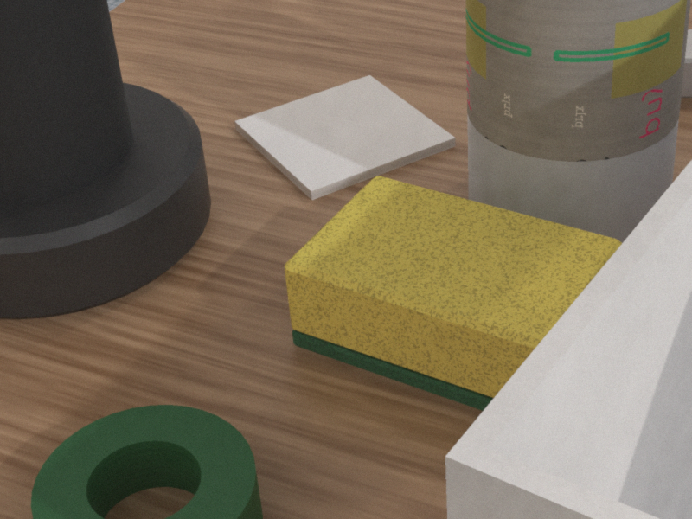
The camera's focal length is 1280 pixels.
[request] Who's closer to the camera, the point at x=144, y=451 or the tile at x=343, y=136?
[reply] the point at x=144, y=451
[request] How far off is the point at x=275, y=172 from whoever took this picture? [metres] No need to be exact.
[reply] 0.52 m
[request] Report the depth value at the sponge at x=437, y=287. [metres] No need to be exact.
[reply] 0.39 m
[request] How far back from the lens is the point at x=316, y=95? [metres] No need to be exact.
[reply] 0.56 m
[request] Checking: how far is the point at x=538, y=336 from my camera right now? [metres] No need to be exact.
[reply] 0.37 m
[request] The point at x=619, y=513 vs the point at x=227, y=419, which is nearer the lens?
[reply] the point at x=619, y=513
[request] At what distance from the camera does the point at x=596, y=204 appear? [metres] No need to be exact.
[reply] 0.44 m
